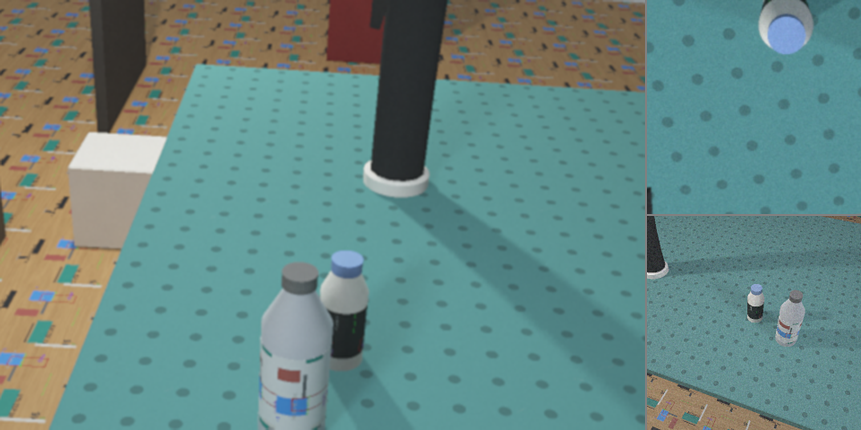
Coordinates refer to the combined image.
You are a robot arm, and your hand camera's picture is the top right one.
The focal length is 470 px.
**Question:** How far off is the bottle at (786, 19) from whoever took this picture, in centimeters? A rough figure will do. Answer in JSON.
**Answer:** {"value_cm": 36}

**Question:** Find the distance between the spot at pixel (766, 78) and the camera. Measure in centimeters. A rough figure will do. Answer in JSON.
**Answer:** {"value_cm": 50}

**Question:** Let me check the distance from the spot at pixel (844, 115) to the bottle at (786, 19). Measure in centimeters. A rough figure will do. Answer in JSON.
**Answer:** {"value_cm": 19}

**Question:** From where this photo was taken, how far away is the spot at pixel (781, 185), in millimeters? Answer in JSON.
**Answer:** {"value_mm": 547}

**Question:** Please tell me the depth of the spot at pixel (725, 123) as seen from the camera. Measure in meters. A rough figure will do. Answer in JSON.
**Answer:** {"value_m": 0.52}

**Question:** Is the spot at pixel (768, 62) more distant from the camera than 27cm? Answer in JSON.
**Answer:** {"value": true}

